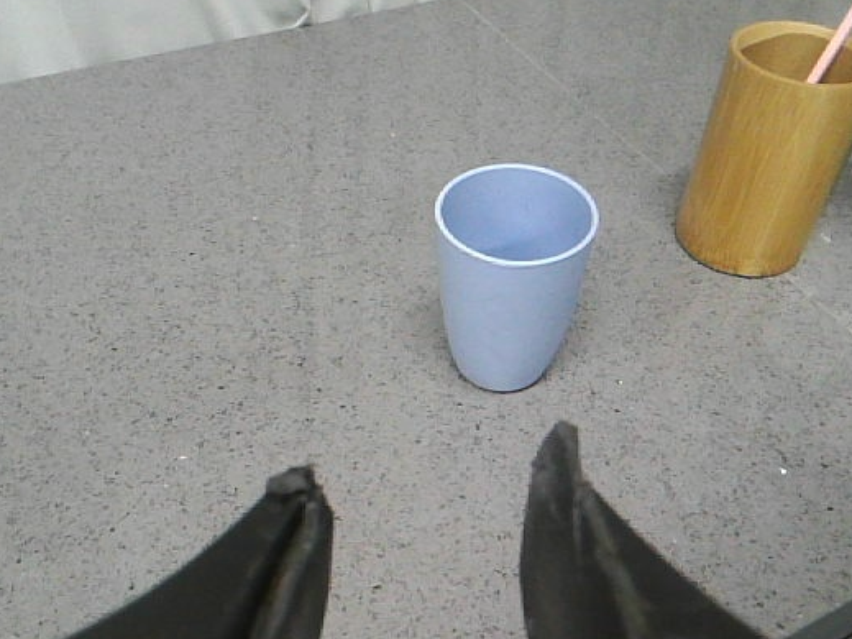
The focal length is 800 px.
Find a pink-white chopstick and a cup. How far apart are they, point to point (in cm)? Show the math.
Pink-white chopstick: at (839, 38), depth ≈ 46.1 cm
Cup: at (780, 133), depth ≈ 44.5 cm
Difference in the image plane ≈ 7.0 cm
Depth difference = 46.1 − 44.5 = 1.6 cm
Straight-line distance = √(difference in the image plane² + depth difference²) = √(7.0² + 1.6²) = 7.2 cm
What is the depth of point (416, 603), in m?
0.36
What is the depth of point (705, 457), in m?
0.41
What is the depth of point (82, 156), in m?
0.59
